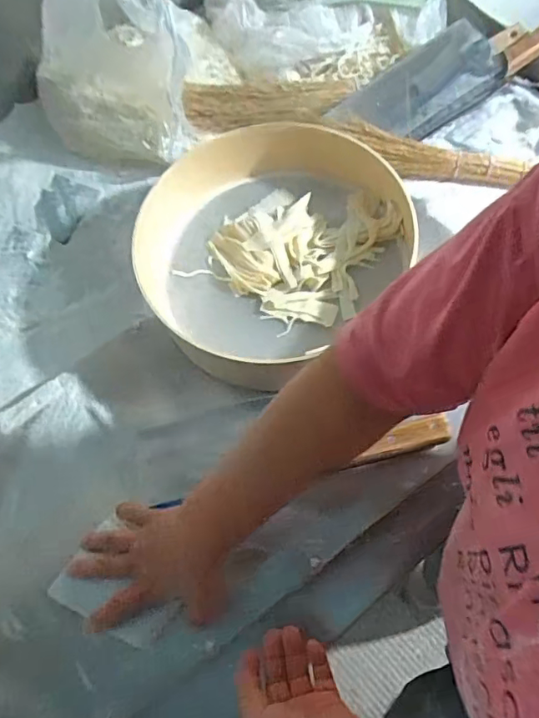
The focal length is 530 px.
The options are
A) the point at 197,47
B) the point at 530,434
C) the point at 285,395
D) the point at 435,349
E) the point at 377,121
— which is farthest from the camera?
the point at 197,47

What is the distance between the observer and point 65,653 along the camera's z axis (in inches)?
19.88

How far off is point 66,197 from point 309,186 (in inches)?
12.42

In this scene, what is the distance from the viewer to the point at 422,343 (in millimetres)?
304

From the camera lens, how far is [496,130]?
0.69 meters

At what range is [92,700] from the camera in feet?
1.59

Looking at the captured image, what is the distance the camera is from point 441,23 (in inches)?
28.52

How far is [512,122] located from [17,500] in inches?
29.26

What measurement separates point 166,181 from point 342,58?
30.2 centimetres

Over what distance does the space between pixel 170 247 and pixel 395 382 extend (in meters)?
0.44

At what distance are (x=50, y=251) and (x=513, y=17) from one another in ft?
4.39

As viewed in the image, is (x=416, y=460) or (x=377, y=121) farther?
(x=377, y=121)

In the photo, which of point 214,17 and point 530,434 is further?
point 214,17

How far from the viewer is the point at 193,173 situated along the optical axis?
0.67 metres

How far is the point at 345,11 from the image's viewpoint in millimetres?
740

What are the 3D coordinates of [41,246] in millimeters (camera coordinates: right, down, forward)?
(-270, -130, 724)

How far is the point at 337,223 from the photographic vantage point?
25.14 inches

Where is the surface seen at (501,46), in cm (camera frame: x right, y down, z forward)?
(30.1, -39.3, 68.6)

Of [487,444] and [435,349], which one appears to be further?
[435,349]

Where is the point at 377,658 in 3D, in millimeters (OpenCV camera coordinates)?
(242, 668, 1076)

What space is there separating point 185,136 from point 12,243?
0.826 feet

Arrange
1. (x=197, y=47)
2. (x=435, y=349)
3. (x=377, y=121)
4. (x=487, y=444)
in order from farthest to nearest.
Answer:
1. (x=197, y=47)
2. (x=377, y=121)
3. (x=435, y=349)
4. (x=487, y=444)

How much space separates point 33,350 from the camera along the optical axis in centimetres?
67.1
